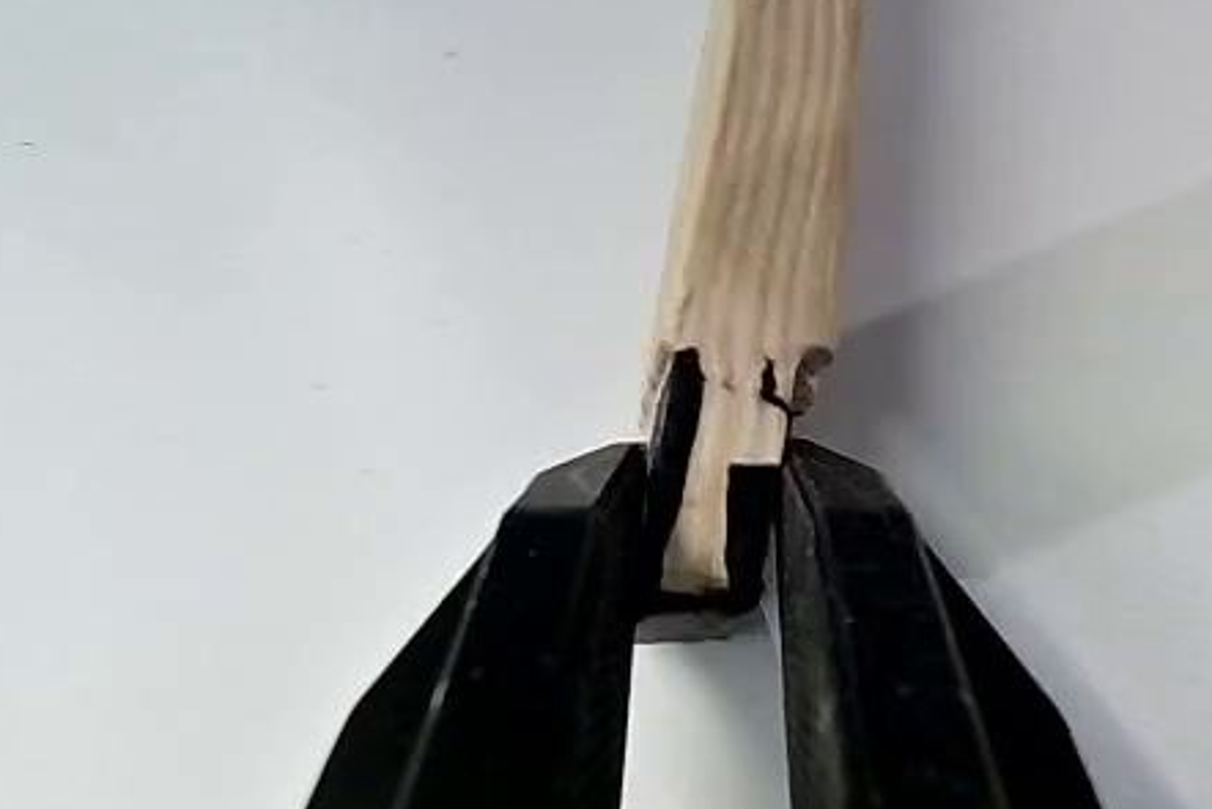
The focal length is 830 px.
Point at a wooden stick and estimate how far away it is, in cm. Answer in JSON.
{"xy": [755, 256], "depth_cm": 10.4}
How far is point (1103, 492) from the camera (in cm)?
11.6
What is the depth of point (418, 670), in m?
0.064
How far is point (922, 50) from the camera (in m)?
0.179
